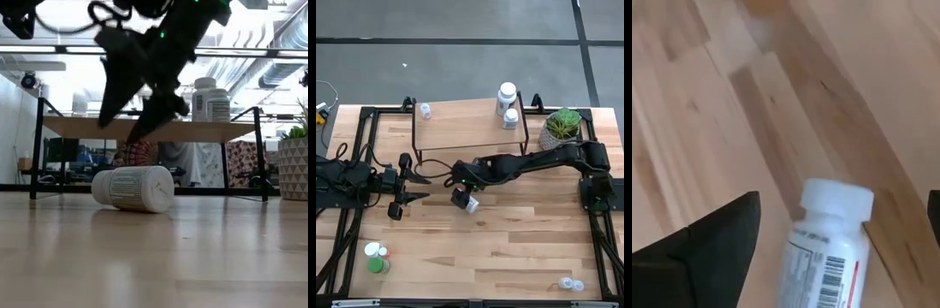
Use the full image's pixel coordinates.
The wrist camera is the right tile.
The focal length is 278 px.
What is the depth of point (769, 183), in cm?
20.6
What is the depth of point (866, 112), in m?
0.20
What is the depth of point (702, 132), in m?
0.22
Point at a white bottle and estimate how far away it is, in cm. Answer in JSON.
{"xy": [829, 244], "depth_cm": 14.2}
